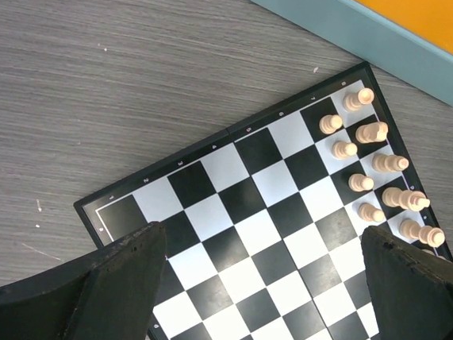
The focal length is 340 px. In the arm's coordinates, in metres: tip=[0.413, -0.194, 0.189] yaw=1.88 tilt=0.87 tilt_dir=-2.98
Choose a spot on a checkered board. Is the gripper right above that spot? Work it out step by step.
Checkered board: pixel (262, 311)
Going straight down, the gripper lands at: (235, 209)
Error right in the picture: about 0.024 m
Error up in the picture: about -0.093 m
Picture right, in the arm's axes = (cos(yaw), sin(yaw)) = (cos(1.88), sin(1.88)) = (-0.304, 0.953)
Picture up, in the arm's axes = (-sin(yaw), cos(yaw)) = (-0.953, -0.304)
Move = error right * picture right + error up * picture up = 0.024 * (-0.304, 0.953) + (-0.093) * (-0.953, -0.304) = (0.081, 0.051) m
Target = tip + move = (0.413, -0.194) + (0.081, 0.051) = (0.494, -0.143) m
Length of the move = sqrt(0.081^2 + 0.051^2) = 0.096 m
Lined up (within 0.02 m)? 0.096 >= 0.02, so no
